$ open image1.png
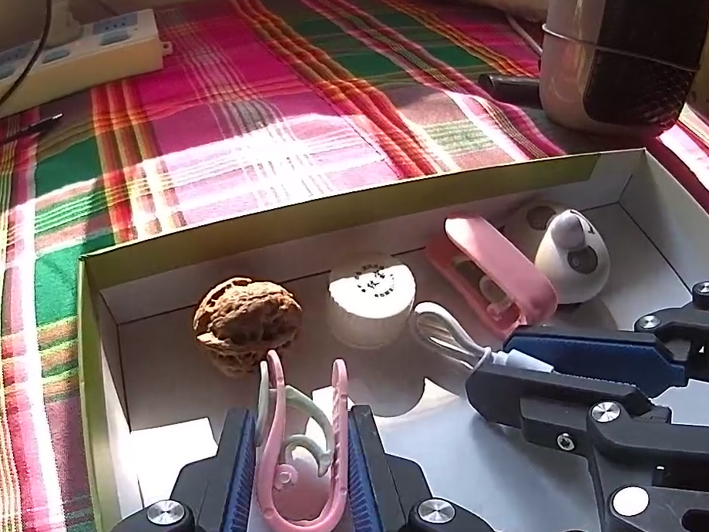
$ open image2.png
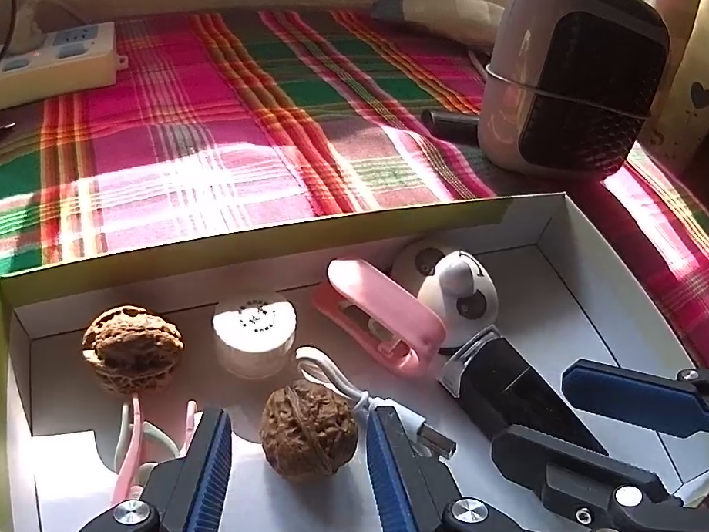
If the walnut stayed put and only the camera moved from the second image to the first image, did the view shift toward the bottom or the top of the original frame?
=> the bottom
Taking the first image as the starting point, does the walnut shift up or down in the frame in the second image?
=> down
